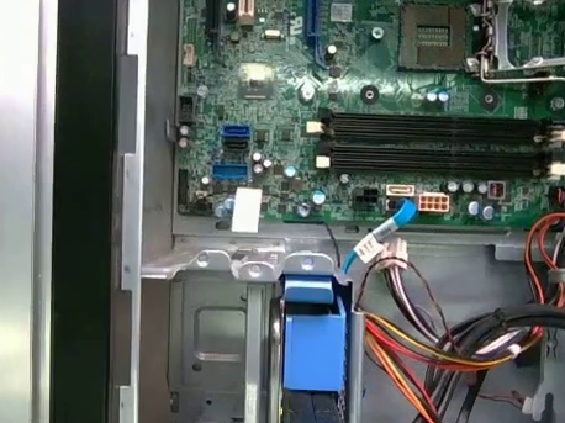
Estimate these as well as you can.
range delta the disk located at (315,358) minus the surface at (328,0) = -14.2 centimeters.
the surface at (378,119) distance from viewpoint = 30.4 centimeters.
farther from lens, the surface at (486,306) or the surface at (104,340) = The surface at (486,306).
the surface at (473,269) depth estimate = 31.9 centimeters.
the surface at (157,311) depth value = 28.4 centimeters.
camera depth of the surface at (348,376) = 17.9 centimeters.
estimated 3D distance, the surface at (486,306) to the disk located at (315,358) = 19.5 centimeters.
